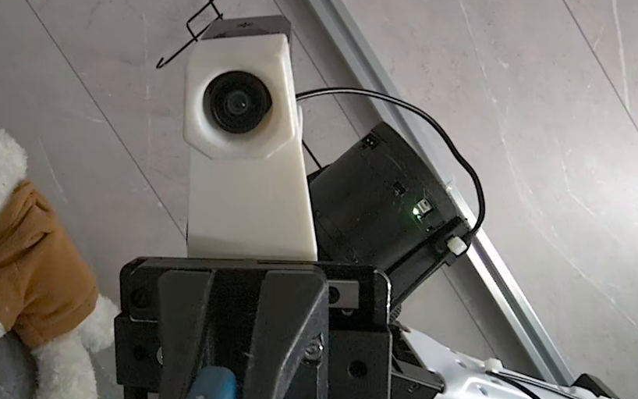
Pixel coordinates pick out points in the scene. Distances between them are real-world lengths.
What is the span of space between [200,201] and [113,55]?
54.2 centimetres

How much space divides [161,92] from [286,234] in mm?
527

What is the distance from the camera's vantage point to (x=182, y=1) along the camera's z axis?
2.152ft

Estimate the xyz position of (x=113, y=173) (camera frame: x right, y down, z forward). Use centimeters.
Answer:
(-27.8, -3.5, 67.0)

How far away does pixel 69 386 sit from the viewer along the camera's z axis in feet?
1.540

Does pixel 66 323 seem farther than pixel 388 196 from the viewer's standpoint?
Yes

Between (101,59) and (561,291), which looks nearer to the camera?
(101,59)

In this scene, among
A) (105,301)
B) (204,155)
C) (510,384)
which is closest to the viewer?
(204,155)

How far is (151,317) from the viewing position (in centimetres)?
18.6

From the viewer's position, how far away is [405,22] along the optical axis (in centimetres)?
68.7

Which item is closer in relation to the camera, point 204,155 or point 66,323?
point 204,155

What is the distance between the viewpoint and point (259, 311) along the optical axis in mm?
161

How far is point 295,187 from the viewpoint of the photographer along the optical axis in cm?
19.1

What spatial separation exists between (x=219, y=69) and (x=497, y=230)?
61.7 centimetres

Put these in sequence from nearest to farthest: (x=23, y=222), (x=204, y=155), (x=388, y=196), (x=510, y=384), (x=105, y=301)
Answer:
(x=204, y=155), (x=388, y=196), (x=510, y=384), (x=23, y=222), (x=105, y=301)

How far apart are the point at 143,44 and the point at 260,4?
153 millimetres

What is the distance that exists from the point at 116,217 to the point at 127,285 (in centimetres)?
53.5

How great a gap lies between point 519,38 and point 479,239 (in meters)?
0.219

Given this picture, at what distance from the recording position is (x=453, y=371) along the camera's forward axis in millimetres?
349

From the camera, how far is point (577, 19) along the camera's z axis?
2.340 feet

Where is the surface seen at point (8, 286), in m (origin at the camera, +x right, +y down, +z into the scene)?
(-0.304, 0.078, 0.453)

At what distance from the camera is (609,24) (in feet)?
2.358

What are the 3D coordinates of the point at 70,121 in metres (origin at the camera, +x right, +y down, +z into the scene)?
(-0.332, -0.101, 0.654)
